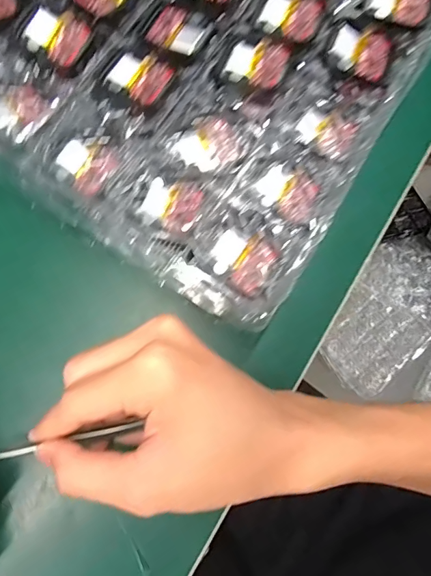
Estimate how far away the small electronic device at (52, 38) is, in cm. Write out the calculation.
Opposite edges: (28, 16), (84, 54)
True span ≈ 4.2 cm
Span in pixels = √((84 − 28)² + (54 − 16)²) = 68 px
Focal length ≈ 400 px
Distance = focal length × true span ÷ span in pixels = 400 × 4.2 ÷ 68 = 24.7 cm
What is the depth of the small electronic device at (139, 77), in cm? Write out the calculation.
Opposite edges: (112, 64), (165, 93)
True span ≈ 3.6 cm
Span in pixels = √((165 − 112)² + (93 − 64)²) = 60 px
Distance = focal length × true span ÷ span in pixels = 400 × 3.6 ÷ 60 = 24.0 cm
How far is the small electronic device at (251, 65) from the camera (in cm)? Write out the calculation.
Opposite edges: (221, 65), (288, 65)
True span ≈ 4.2 cm
Span in pixels = 288 − 221 = 67 px
Distance = focal length × true span ÷ span in pixels = 400 × 4.2 ÷ 67 = 25.1 cm
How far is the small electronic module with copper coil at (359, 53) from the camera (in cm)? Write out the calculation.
Opposite edges: (331, 38), (389, 64)
True span ≈ 4.0 cm
Span in pixels = √((389 − 331)² + (64 − 38)²) = 64 px
Distance = focal length × true span ÷ span in pixels = 400 × 4.0 ÷ 64 = 25.0 cm
